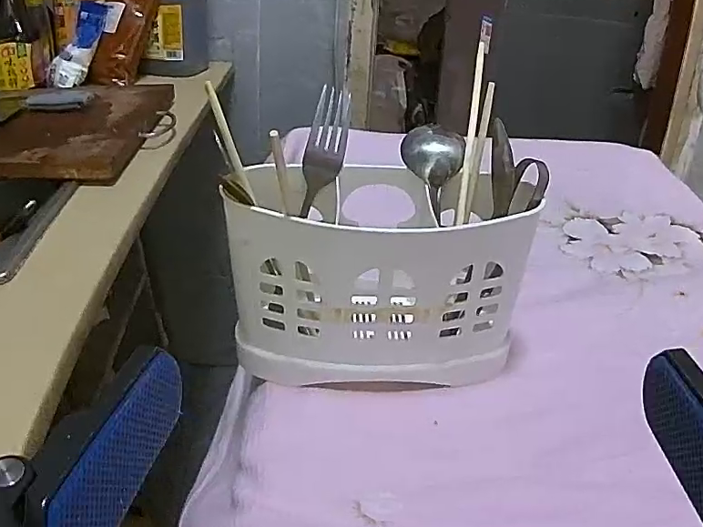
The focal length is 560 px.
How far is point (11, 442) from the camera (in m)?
0.248
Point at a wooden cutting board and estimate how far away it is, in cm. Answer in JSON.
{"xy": [40, 137], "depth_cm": 54.3}
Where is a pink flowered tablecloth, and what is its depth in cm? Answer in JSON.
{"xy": [514, 470], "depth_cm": 29.6}
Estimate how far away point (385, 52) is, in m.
2.124
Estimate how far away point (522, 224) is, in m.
0.312
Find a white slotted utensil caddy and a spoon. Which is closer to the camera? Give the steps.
White slotted utensil caddy: pixel (382, 288), depth ≈ 31.0 cm
Spoon: pixel (433, 156), depth ≈ 35.8 cm
Comparison: 31.0 < 35.8
Closer: white slotted utensil caddy
